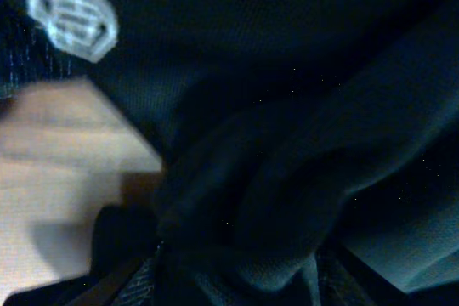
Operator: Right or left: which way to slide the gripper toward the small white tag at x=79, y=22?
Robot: Should be left.
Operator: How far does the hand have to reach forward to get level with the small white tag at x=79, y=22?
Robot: 0.012 m along the approach axis.
